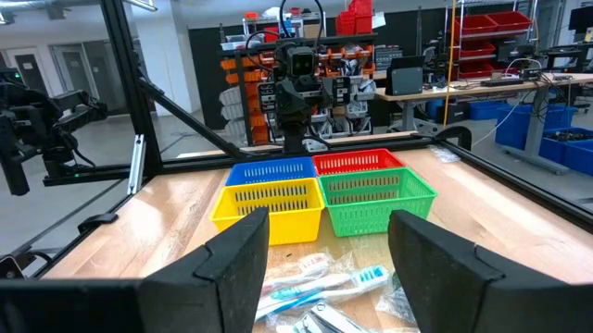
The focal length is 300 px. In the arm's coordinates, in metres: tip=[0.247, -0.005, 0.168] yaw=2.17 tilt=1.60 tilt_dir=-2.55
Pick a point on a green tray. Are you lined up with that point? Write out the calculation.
Green tray: at (363, 194)
Where the gripper would land if lowered vertically: below the picture
Offset right in the picture ≈ 0.087 m
Offset up in the picture ≈ 0.370 m
Picture right, in the arm's axes = (cos(yaw), sin(yaw)) = (cos(2.17), sin(2.17)) = (-0.564, 0.826)
Picture up, in the arm's axes = (-sin(yaw), cos(yaw)) = (-0.826, -0.564)
Move = offset right × picture right + offset up × picture up = 0.087 × (-0.564, 0.826) + 0.370 × (-0.826, -0.564) = (-0.355, -0.137) m
Goal = tip + move = (0.247, -0.005) + (-0.355, -0.137) = (-0.108, -0.142) m
Distance to move = √((-0.355)² + (-0.137)²) = 0.381 m
Lined up (within 0.02 m)? 0.381 ≥ 0.02, so no
